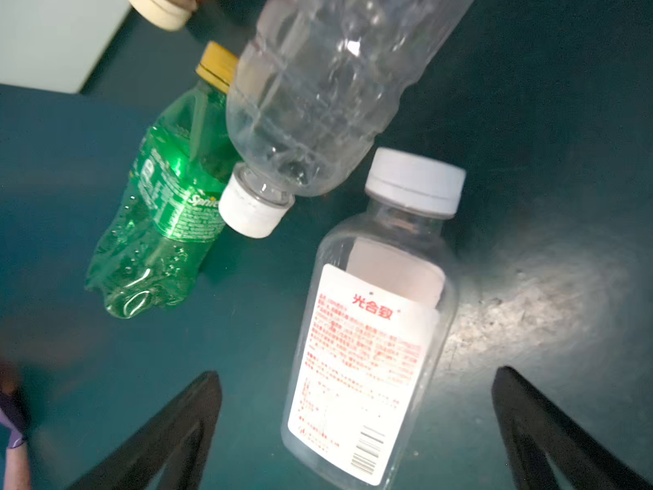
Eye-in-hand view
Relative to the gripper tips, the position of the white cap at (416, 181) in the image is higher.
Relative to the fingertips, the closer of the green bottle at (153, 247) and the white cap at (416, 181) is the white cap.
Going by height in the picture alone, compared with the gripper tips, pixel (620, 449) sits lower.
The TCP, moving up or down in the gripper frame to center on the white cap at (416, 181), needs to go 54 mm up.
